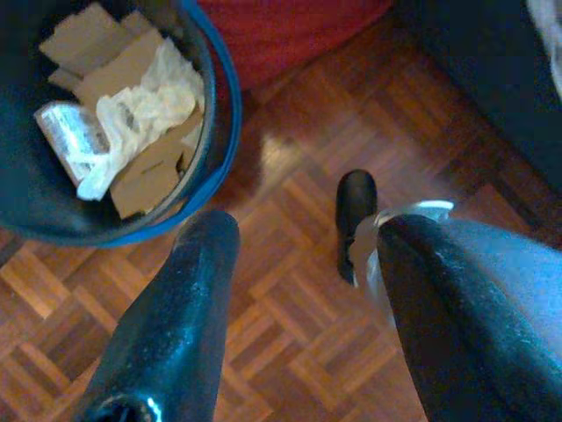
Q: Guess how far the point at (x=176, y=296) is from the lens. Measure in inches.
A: 2.4 in.
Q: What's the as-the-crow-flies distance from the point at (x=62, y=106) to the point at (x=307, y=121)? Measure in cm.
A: Looks like 36.6 cm.
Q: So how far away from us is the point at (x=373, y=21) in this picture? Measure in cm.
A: It's roughly 58.8 cm from the lens.
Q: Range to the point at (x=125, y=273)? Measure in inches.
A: Approximately 25.2 in.
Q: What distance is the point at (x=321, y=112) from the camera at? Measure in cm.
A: Roughly 61.3 cm from the viewpoint.
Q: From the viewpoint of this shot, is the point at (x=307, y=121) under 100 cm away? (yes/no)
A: Yes.
